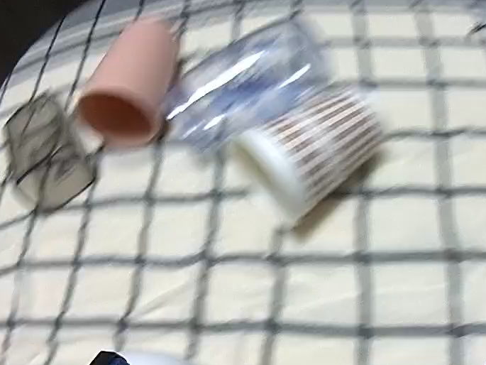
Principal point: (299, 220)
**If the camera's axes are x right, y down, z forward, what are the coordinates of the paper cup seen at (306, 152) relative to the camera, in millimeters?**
(-1, -47, 256)

